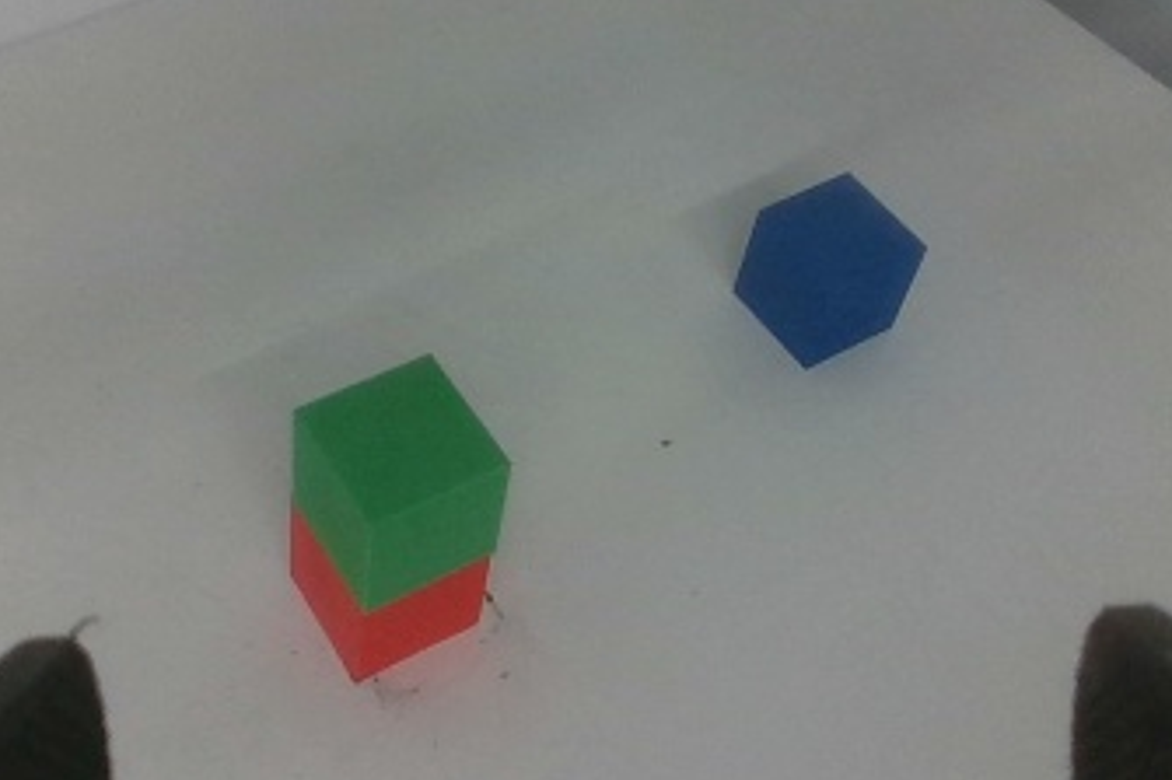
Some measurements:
[request] Does the blue cube measure less than 5 cm from side to side?
[reply] Nope.
[request] What distance is the blue cube from the camera at? (in cm)
[reply] 62.7
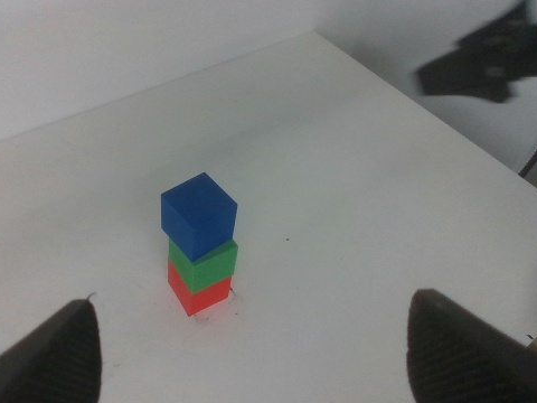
[request] What distance is the blue cube from the camera at? (in cm)
[reply] 44.5
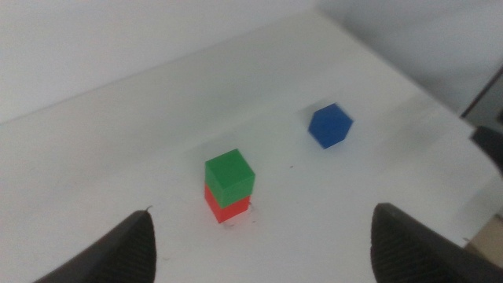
[request] What distance is the blue cube from the camera at? (in cm)
[reply] 60.7
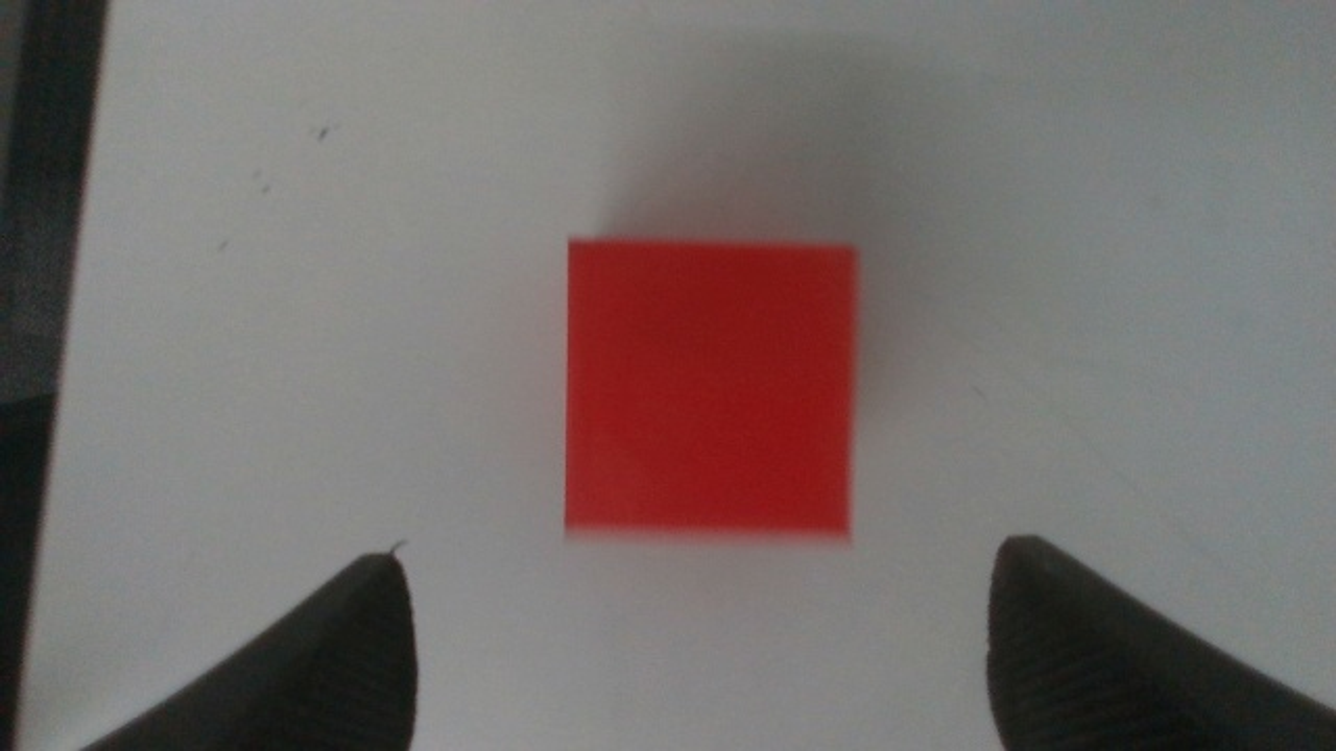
[request] What distance is the red cube from the camera at? (in cm)
[reply] 15.9
